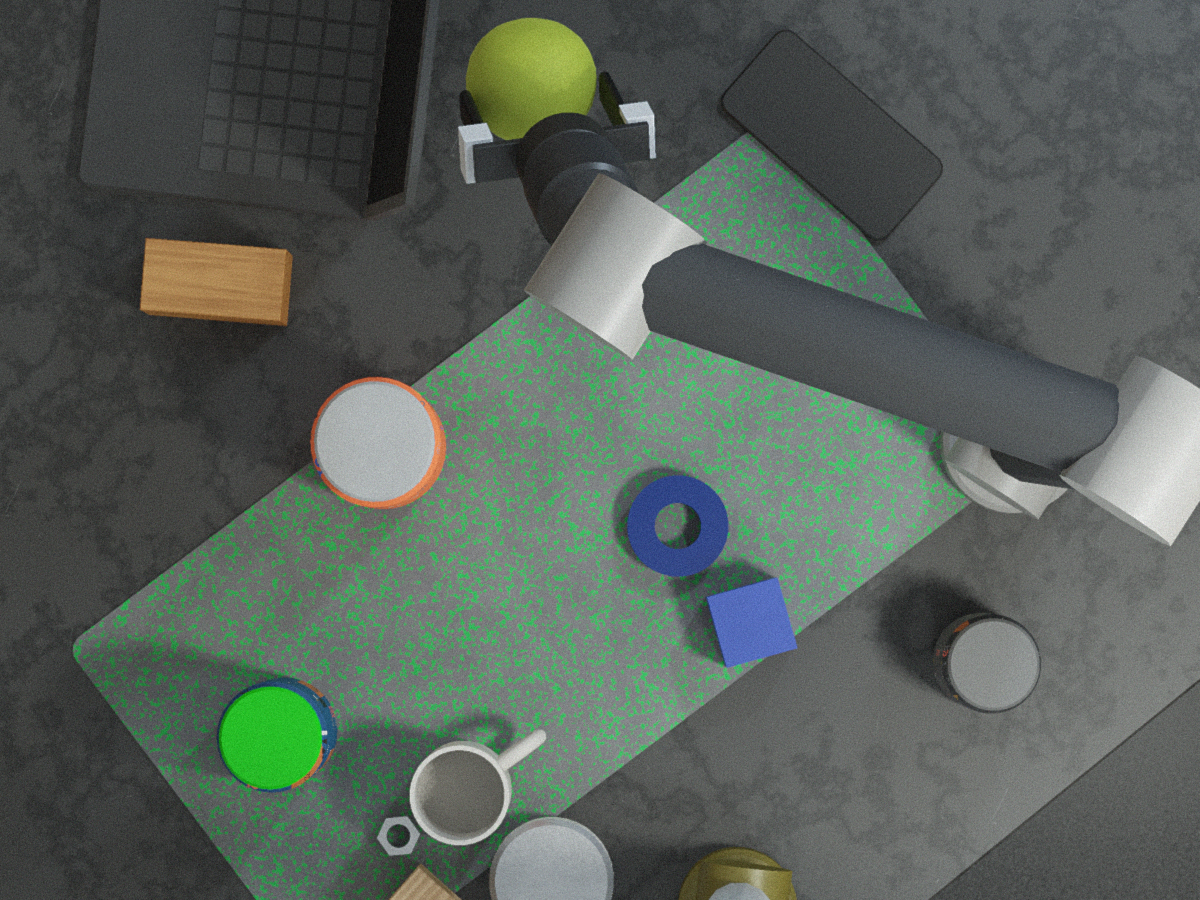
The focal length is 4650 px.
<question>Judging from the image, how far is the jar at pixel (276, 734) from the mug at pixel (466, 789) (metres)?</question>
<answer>Estimated: 0.19 meters.</answer>
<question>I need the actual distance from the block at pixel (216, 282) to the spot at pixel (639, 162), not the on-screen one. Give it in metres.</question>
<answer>0.31 meters</answer>
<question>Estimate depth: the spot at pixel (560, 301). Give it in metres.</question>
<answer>Looks like 2.66 meters.</answer>
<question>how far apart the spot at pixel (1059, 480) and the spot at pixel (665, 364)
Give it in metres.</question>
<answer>Straight line: 0.44 meters.</answer>
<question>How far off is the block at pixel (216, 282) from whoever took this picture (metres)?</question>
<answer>About 3.15 meters from the camera.</answer>
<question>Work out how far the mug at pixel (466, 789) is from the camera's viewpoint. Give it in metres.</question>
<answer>Roughly 3.21 meters.</answer>
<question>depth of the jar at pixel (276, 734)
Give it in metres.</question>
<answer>Estimated at 3.07 meters.</answer>
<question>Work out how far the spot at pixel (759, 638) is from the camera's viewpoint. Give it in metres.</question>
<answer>The camera is 3.16 meters from the spot at pixel (759, 638).</answer>
